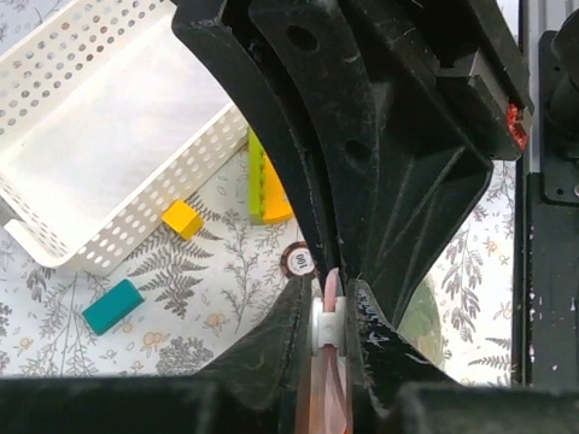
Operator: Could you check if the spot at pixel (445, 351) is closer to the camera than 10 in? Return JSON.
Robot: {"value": false}
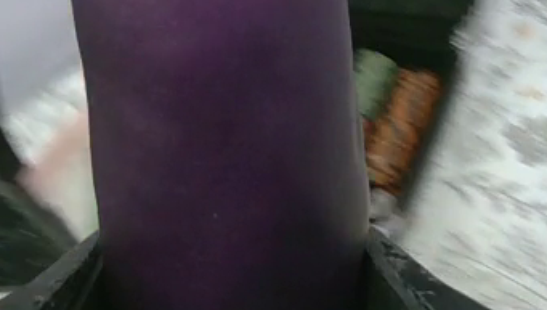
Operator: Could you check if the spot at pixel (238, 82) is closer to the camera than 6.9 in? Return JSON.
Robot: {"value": true}
